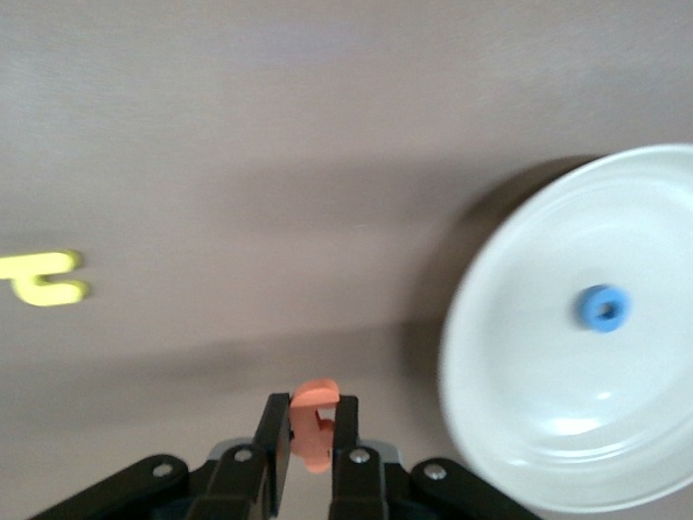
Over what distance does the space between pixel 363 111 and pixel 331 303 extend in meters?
0.09

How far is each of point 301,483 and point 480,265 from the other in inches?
6.09

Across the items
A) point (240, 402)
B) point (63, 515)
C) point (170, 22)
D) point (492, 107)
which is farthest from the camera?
point (240, 402)

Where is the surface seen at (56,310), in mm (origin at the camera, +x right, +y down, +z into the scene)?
(-135, 24, 207)

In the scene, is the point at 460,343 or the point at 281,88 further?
the point at 460,343

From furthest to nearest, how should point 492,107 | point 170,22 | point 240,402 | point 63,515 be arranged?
point 240,402 > point 492,107 > point 170,22 > point 63,515

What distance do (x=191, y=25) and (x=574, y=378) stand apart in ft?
0.85

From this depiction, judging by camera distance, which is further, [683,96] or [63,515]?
[683,96]

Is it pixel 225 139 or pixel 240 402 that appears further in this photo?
pixel 240 402

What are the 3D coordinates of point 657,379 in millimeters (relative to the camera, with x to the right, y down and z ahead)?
(178, 69, 257)

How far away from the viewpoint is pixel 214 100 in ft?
0.64

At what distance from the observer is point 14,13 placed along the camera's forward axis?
0.18 meters

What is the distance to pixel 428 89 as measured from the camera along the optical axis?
204mm

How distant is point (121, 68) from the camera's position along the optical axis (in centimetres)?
18.6

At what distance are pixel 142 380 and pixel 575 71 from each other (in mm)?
256

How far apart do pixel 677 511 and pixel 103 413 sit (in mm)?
351

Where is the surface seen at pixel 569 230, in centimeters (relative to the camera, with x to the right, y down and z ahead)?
(11.2, -1.5, 22.5)

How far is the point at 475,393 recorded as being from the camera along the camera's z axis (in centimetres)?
23.5

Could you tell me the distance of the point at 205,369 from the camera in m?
0.22

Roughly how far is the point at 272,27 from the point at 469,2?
0.286ft

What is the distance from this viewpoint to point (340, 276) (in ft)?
0.72

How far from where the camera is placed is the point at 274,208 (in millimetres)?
209

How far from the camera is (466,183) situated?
21.7cm
